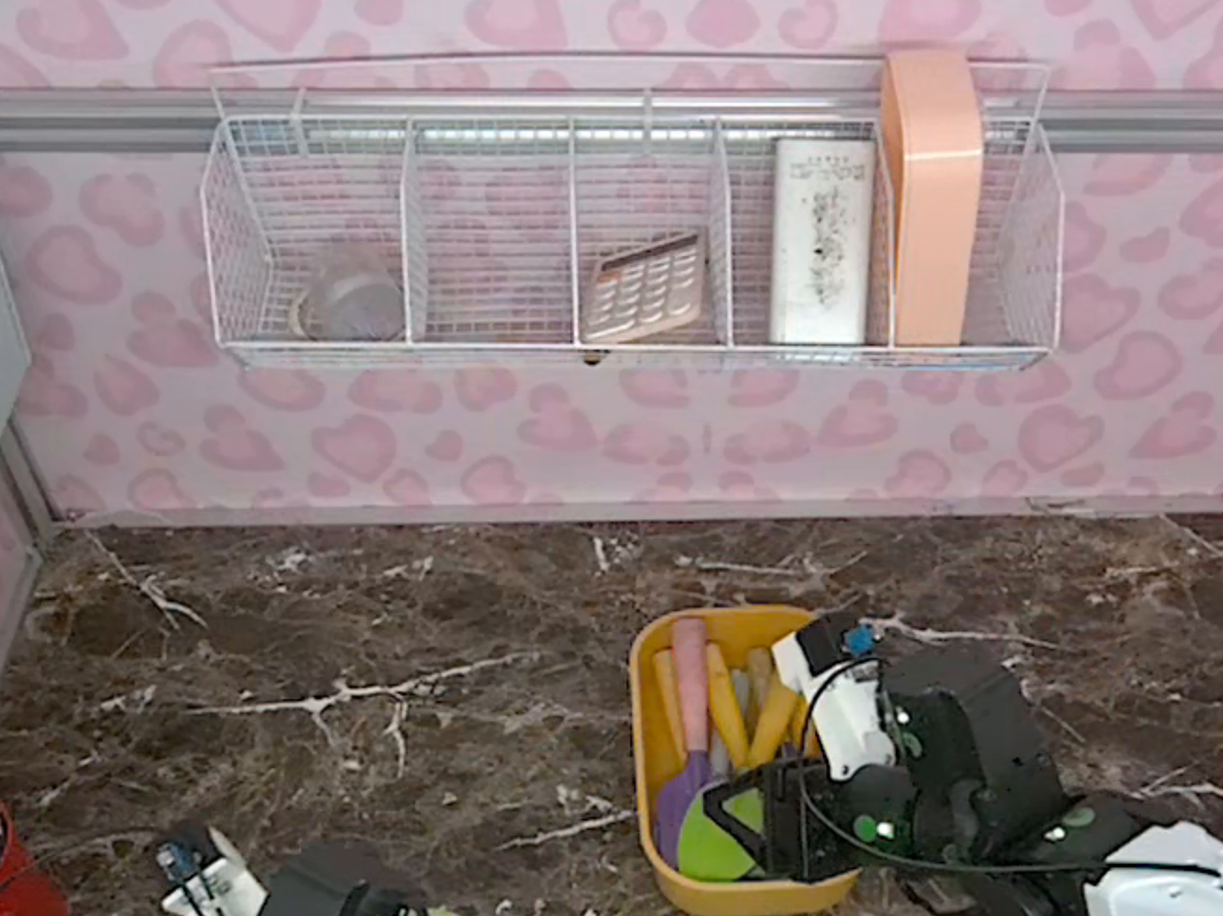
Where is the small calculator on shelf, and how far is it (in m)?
(655, 285), 0.960 m
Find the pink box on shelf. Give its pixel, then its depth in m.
(937, 131), 0.828 m
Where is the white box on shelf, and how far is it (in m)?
(821, 189), 0.936 m
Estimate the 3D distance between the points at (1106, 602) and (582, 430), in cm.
46.7
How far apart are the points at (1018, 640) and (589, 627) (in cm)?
35.1
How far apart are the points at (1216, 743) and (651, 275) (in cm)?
55.9
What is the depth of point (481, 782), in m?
1.06
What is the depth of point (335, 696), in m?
1.11
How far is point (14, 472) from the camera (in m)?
1.21
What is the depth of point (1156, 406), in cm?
119.5
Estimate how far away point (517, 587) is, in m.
1.19
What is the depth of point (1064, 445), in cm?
122.8
